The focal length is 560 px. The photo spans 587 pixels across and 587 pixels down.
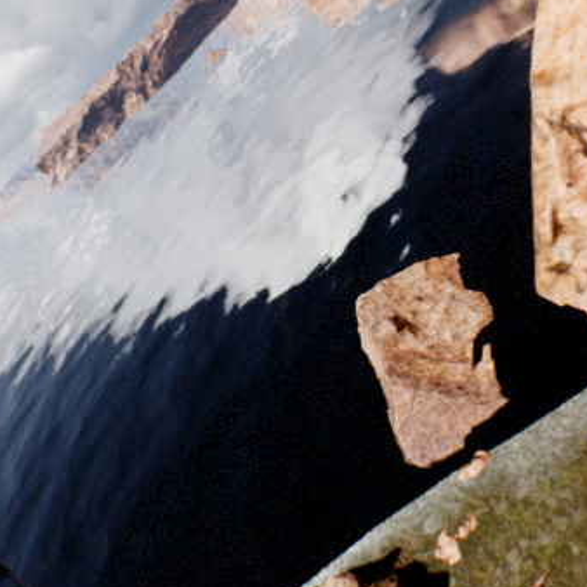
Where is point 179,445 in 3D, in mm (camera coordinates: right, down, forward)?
(-9350, 12067, 48654)

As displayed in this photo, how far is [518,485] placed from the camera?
26247 millimetres

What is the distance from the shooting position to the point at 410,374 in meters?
33.4

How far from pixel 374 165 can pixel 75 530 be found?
42372 millimetres

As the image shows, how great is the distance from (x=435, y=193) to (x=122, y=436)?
37.3 m

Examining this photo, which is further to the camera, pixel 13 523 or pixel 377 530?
pixel 13 523

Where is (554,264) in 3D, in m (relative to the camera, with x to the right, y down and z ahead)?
(14.32, -1.75, 30.27)

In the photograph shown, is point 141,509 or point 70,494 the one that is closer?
point 141,509

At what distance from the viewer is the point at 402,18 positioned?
235 feet

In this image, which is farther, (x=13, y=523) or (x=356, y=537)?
(x=13, y=523)

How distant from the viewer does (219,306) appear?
192ft

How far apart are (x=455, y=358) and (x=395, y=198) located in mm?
18663

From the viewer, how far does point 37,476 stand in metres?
64.3

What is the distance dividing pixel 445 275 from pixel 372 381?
8.49m

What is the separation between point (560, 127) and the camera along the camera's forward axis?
30000 mm

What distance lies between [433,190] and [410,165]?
5408mm

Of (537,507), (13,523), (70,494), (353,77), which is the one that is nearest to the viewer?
(537,507)

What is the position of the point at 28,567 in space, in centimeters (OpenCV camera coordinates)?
(-2345, 2361, 5419)

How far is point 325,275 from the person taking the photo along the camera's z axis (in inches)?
1899

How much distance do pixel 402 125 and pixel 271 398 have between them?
2967 centimetres

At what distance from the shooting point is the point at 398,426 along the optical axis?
32.5 metres

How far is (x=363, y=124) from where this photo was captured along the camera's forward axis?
60.4 meters

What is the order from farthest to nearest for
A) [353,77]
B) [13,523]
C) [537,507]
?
1. [353,77]
2. [13,523]
3. [537,507]
